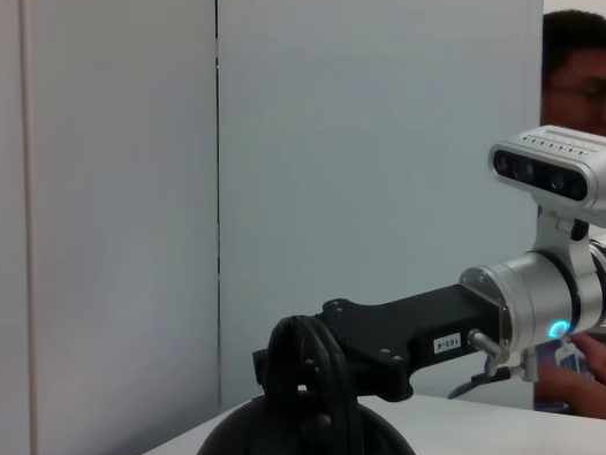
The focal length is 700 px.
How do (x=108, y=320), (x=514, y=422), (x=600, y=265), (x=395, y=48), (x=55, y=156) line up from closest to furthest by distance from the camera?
1. (x=600, y=265)
2. (x=55, y=156)
3. (x=108, y=320)
4. (x=514, y=422)
5. (x=395, y=48)

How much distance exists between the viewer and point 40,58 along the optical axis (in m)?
0.560

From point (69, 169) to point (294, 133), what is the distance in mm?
338

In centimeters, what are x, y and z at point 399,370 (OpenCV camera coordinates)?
(5.1, 7.6, 37.4)

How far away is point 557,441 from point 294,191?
404 mm

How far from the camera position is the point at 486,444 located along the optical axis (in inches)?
26.47

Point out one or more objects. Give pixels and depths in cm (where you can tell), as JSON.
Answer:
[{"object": "seated person", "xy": [589, 84], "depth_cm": 97.3}, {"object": "handle", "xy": [301, 350]}]

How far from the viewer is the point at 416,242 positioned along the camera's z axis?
834mm

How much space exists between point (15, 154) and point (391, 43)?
46.2cm

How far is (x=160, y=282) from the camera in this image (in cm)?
75.3

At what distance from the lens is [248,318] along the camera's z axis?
90.7cm

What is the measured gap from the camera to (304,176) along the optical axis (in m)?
0.869

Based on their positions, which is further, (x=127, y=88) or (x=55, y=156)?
(x=127, y=88)

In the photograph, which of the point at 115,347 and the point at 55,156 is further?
the point at 115,347

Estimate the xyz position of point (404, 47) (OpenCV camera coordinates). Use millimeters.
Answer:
(116, -206, 821)

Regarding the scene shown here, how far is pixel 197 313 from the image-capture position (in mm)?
846

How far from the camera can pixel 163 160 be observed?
75.5 cm

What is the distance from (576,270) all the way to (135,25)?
48.1 centimetres
